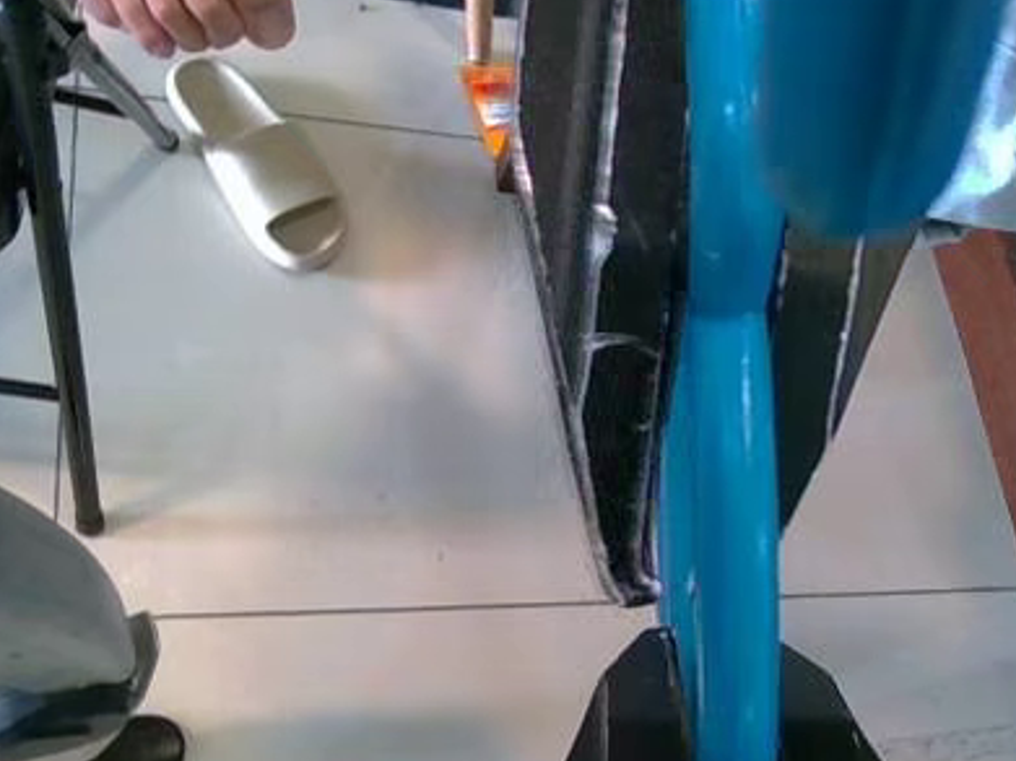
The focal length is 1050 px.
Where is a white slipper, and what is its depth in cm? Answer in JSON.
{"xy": [268, 175], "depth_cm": 99.5}
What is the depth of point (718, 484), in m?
0.069
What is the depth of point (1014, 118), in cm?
32.8
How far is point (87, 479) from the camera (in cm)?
83.1
